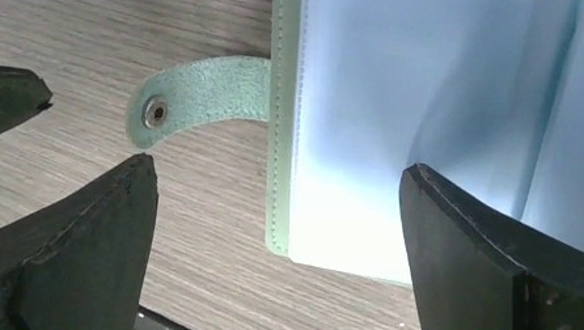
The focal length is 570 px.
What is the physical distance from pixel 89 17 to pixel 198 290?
0.397 ft

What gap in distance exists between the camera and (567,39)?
126 mm

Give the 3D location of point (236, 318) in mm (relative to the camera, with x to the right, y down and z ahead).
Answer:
(-24, 64, 245)

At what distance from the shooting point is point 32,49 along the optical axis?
213 mm

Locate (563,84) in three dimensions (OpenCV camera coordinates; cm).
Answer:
(6.3, -1.9, 12.9)

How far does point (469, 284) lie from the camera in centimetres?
9.9

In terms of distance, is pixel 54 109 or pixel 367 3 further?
pixel 54 109

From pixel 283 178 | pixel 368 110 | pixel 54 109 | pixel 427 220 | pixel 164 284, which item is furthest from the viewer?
pixel 164 284

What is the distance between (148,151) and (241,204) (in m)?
0.041

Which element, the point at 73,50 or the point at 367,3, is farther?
the point at 73,50

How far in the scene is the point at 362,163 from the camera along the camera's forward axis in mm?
160

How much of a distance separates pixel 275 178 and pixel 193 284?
8.9cm

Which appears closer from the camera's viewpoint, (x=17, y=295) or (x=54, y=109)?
(x=17, y=295)

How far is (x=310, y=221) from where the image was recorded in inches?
6.99

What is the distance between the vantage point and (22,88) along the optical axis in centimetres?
16.0

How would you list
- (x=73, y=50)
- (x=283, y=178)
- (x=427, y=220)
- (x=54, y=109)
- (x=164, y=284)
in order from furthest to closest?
1. (x=164, y=284)
2. (x=54, y=109)
3. (x=73, y=50)
4. (x=283, y=178)
5. (x=427, y=220)

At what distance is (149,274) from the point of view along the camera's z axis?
0.255 meters

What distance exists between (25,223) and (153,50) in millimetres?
100

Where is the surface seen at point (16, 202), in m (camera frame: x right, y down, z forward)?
(-0.132, 0.018, 0.273)

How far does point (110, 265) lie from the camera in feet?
0.383

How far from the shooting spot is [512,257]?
0.086 m

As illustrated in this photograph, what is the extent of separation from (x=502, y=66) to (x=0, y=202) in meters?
0.245

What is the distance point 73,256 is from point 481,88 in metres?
0.099
